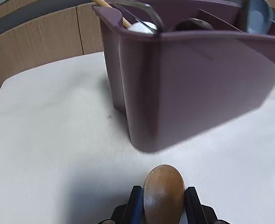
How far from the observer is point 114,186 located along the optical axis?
126mm

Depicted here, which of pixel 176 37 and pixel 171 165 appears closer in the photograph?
pixel 176 37

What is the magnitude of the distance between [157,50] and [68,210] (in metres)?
0.12

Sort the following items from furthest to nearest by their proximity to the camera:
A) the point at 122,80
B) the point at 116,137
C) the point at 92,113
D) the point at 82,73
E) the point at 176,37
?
the point at 82,73 → the point at 92,113 → the point at 116,137 → the point at 122,80 → the point at 176,37

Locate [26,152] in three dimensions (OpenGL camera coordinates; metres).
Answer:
(-0.117, -0.035, -0.151)

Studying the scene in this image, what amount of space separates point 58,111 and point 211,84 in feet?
0.52

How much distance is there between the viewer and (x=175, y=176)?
116 mm

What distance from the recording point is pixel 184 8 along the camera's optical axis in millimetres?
135

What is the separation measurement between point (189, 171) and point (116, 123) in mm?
82

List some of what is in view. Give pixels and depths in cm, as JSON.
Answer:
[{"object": "grey-blue spoon", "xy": [259, 17], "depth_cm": 14.4}, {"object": "brown wooden spoon", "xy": [163, 208], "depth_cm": 10.2}, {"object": "dark purple plastic utensil caddy", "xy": [190, 83], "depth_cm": 9.4}, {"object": "white woven cloth", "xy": [48, 128], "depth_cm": 16.9}]

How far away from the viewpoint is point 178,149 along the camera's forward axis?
147mm

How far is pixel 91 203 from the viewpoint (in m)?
0.12

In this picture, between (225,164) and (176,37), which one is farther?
(225,164)

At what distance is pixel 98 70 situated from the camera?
23.7 cm

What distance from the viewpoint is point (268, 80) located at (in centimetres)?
13.5

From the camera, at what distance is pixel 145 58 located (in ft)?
0.25

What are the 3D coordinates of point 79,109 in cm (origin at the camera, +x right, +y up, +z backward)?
(-6.4, 0.5, -18.6)

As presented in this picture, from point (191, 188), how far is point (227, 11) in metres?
0.18
